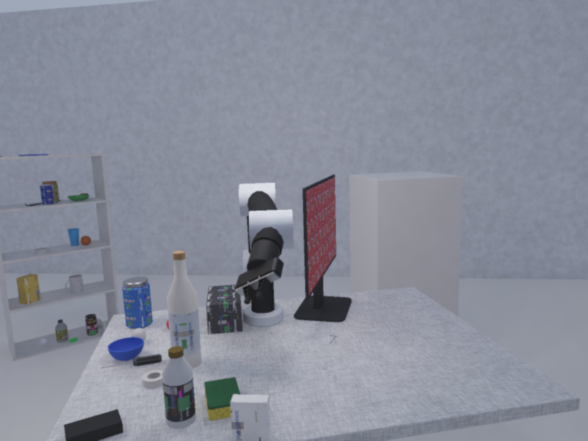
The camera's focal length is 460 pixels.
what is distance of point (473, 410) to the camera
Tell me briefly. About 0.96 m from the camera.
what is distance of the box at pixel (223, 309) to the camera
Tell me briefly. About 1.38 m from the camera.
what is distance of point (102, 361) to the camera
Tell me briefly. About 1.24 m from the camera.
